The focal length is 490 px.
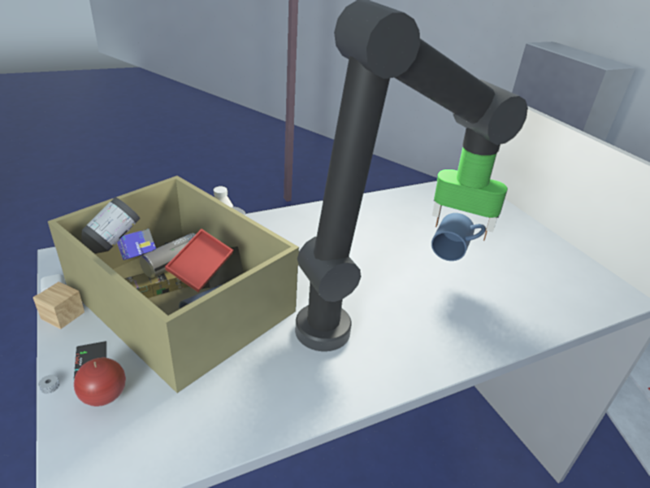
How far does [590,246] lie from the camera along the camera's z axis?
1302 millimetres

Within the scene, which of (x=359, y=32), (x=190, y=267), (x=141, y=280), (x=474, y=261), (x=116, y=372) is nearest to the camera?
(x=359, y=32)

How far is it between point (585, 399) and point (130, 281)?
50.16 inches

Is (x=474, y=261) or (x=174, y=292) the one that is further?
(x=474, y=261)

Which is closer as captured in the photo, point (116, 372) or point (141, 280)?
point (116, 372)

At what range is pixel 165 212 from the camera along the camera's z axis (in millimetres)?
1169

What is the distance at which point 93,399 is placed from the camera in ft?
2.594

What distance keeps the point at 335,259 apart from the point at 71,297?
532 mm

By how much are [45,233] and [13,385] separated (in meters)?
1.000

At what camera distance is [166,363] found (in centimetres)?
83.6

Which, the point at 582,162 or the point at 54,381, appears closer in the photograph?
the point at 54,381

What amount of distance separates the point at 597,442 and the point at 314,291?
1.387 m

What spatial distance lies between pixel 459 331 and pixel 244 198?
6.855 feet

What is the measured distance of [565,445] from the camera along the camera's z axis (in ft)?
4.972

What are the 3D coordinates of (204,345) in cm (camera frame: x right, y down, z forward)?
(-21.2, 17.8, 86.1)

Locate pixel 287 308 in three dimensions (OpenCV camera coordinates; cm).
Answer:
(-7.9, 13.4, 102.1)

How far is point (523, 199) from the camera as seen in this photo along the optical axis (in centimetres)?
147.9

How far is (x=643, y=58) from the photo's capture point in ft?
7.745

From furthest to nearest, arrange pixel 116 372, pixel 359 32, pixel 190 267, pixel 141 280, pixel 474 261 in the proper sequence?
pixel 474 261 > pixel 141 280 > pixel 190 267 > pixel 116 372 > pixel 359 32

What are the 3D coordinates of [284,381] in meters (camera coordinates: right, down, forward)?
(-0.074, 0.251, 0.899)

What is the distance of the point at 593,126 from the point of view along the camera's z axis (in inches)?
91.52

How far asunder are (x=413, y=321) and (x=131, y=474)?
603 mm

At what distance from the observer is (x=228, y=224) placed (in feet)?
3.527
